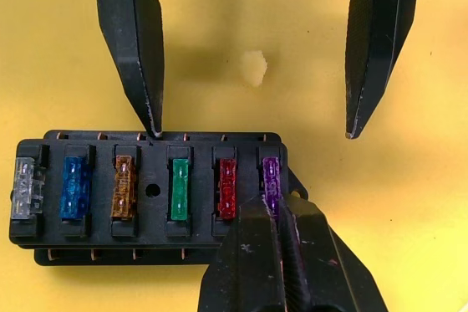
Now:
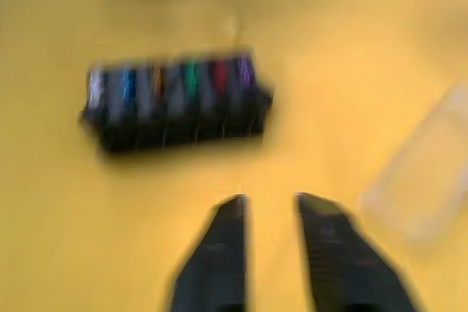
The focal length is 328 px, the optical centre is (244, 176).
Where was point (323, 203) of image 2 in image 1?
on the gripper
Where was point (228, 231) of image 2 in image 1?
on the gripper
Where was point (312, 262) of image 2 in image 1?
on the gripper
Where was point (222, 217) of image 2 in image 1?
on the gripper
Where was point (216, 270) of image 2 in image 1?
on the gripper
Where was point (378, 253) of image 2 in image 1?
on the gripper
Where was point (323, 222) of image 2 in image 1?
on the gripper
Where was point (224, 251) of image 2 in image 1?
on the gripper
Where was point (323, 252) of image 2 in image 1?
on the gripper
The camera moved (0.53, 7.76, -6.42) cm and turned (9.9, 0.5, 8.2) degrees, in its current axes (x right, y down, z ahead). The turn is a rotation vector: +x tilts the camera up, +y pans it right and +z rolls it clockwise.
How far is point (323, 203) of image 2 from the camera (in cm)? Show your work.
Same point in image 1: it moves with the camera, so can't triangulate
Depth: about 8.5 cm
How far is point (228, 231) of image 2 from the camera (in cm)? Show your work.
Same point in image 1: it moves with the camera, so can't triangulate
Depth: about 7.7 cm
